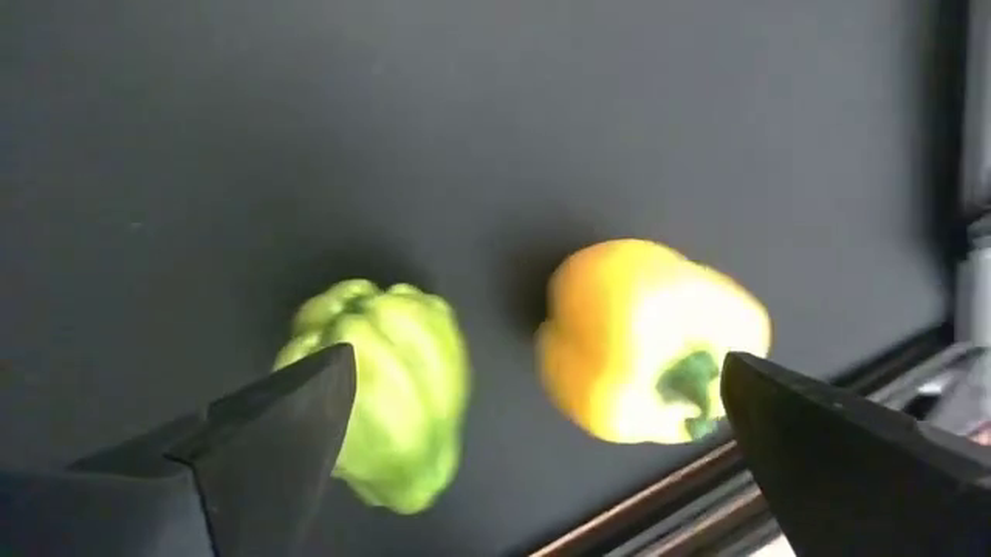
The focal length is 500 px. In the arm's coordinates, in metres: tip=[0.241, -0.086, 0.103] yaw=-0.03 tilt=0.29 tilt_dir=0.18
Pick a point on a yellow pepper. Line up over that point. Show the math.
Yellow pepper: pixel (651, 341)
Spot straight below the gripper: (447, 249)
Offset right in the image ≈ 0.058 m
Offset up in the image ≈ -0.020 m
Image right, in the arm's axes = (cos(yaw), sin(yaw)) = (cos(-0.03), sin(-0.03)) = (1.000, -0.030)
Image up, in the arm's axes = (-sin(yaw), cos(yaw)) = (0.030, 1.000)
Move = offset right × image right + offset up × image up = 0.058 × (1.000, -0.030) + (-0.020) × (0.030, 1.000) = (0.057, -0.022) m
New position = tip + move = (0.241, -0.086) + (0.057, -0.022) = (0.298, -0.108) m
Distance to move = √(0.057² + (-0.022)²) = 0.061 m
Lined up before moving (within 0.02 m)? 0.061 ≥ 0.02, so no
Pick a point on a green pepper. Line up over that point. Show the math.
Green pepper: pixel (387, 393)
Spot straight below the gripper: (447, 249)
Offset right in the image ≈ -0.032 m
Offset up in the image ≈ -0.032 m
Image right, in the arm's axes = (cos(yaw), sin(yaw)) = (cos(-0.03), sin(-0.03)) = (1.000, -0.030)
Image up, in the arm's axes = (-sin(yaw), cos(yaw)) = (0.030, 1.000)
Move = offset right × image right + offset up × image up = -0.032 × (1.000, -0.030) + (-0.032) × (0.030, 1.000) = (-0.033, -0.031) m
New position = tip + move = (0.241, -0.086) + (-0.033, -0.031) = (0.208, -0.117) m
Distance to move = √((-0.033)² + (-0.031)²) = 0.045 m
Lined up before moving (within 0.02 m)? 0.045 ≥ 0.02, so no
